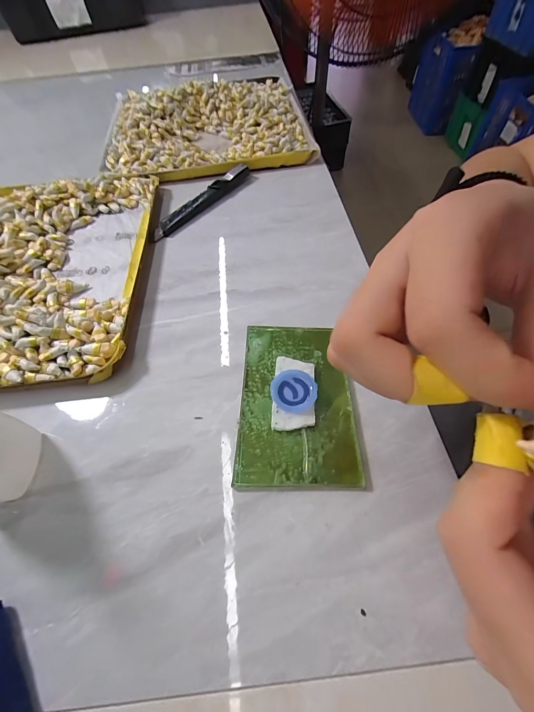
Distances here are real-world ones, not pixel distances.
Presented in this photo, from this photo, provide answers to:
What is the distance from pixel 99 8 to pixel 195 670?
1.017 metres

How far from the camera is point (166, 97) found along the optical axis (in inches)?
14.69

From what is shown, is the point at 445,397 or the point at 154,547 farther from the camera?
the point at 154,547

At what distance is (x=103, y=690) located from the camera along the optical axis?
4.87 inches

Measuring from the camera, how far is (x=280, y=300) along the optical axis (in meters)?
0.233

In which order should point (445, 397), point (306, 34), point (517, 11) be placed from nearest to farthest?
point (445, 397)
point (306, 34)
point (517, 11)

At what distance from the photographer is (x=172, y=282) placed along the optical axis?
249mm

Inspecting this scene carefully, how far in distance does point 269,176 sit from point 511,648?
0.372 m

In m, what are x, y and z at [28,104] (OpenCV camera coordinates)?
(-0.403, -0.426, 0.507)

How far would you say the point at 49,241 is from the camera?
265mm

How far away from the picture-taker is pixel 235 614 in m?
0.136

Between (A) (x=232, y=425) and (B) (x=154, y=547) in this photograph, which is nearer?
(B) (x=154, y=547)

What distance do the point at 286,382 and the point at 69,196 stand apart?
0.951 feet

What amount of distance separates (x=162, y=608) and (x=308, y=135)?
430 mm

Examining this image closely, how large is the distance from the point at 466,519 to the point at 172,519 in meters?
0.132

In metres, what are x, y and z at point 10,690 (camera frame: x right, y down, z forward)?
(-0.105, 0.137, 0.123)

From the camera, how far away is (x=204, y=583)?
0.466ft

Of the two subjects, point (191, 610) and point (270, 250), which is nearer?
point (191, 610)

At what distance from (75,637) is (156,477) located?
0.070 m

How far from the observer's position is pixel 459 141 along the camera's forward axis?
1.650m

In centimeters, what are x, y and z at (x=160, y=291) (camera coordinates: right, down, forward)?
(-8.7, -5.3, 24.4)

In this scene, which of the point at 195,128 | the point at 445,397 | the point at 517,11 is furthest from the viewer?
the point at 517,11

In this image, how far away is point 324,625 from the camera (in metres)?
0.131
